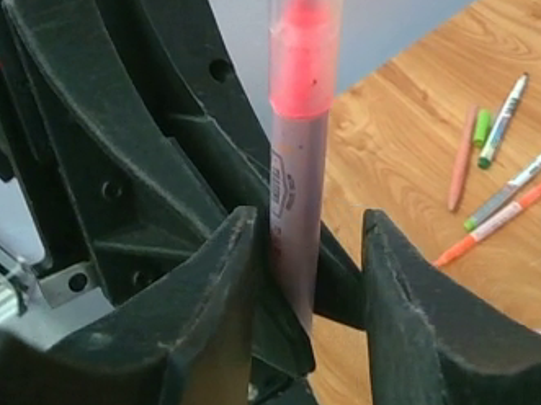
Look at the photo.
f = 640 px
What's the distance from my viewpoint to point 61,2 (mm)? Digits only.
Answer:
169
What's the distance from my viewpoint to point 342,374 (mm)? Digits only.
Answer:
526
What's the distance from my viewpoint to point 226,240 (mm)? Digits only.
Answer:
124
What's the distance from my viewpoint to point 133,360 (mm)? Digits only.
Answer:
67
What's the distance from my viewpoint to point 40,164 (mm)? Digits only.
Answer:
198
